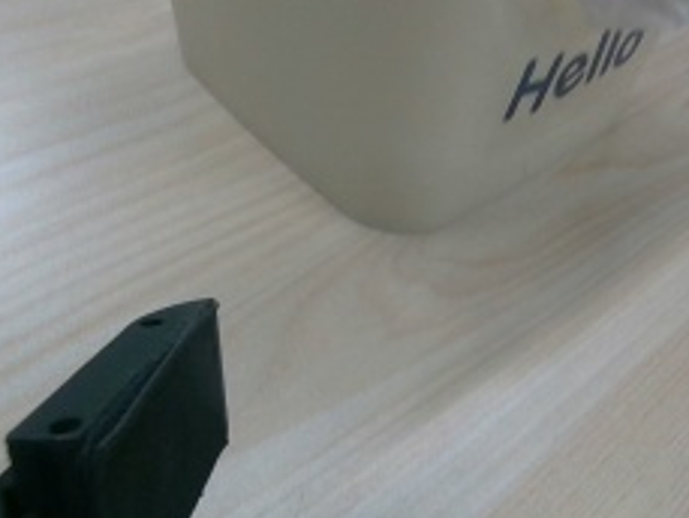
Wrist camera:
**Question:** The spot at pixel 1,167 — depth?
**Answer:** 22.4 centimeters

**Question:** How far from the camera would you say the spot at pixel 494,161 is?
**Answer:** 20.9 centimeters

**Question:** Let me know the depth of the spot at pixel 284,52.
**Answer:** 20.1 centimeters

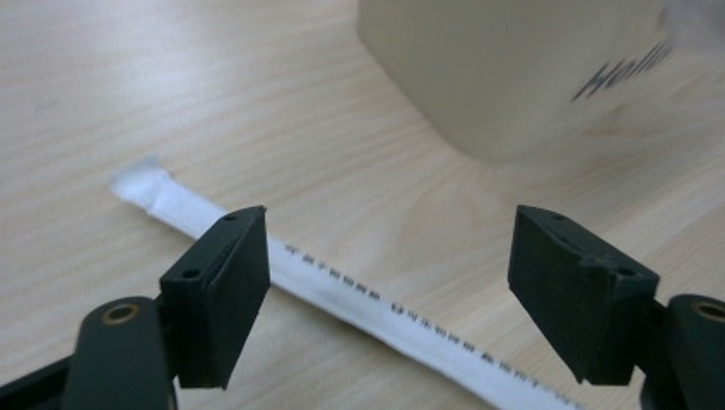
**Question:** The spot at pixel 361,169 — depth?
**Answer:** 18.5 centimeters

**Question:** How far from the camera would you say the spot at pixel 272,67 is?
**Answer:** 21.6 centimeters

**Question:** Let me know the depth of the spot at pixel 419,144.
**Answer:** 19.9 centimeters

